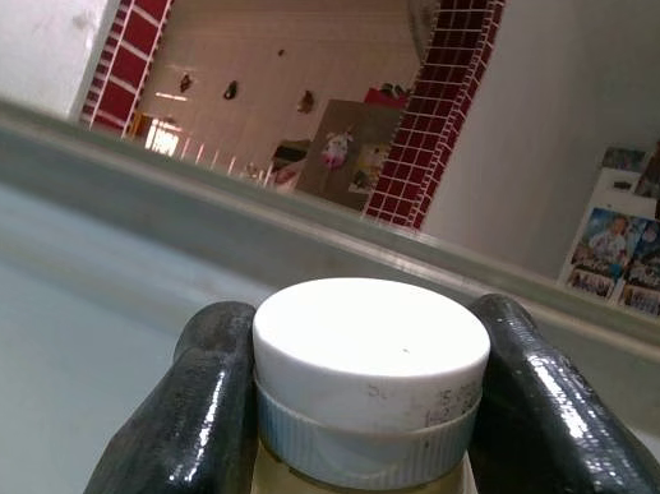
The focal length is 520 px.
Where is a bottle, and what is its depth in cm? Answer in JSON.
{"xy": [370, 393], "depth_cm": 6.7}
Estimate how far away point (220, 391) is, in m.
0.07
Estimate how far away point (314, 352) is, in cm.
7.0
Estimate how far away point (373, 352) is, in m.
0.07
